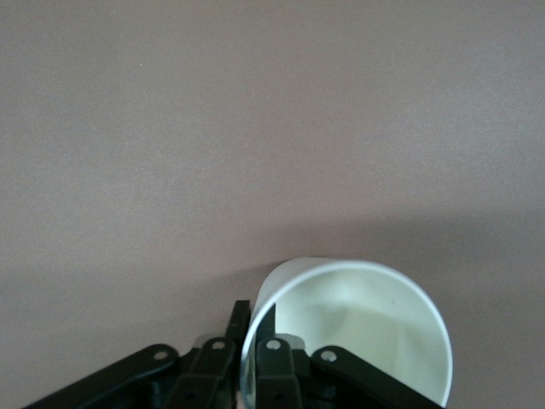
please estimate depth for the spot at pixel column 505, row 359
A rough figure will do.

0.20 metres.

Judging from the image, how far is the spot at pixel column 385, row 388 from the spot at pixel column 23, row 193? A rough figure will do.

0.22 metres.

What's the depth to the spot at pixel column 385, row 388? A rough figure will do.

0.09 metres.

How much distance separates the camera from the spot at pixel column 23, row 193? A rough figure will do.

0.20 metres.

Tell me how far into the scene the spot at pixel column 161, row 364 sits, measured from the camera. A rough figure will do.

0.11 metres.

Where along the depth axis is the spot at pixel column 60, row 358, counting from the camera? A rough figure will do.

0.20 metres.

